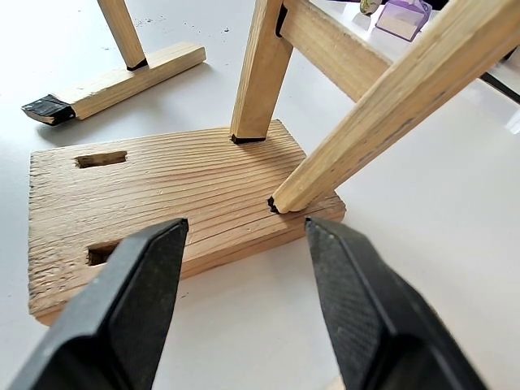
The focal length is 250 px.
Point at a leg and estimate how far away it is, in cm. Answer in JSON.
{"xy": [268, 52], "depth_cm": 18.4}
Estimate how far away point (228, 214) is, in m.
0.17
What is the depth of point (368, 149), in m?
0.12
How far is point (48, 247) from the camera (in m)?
0.14
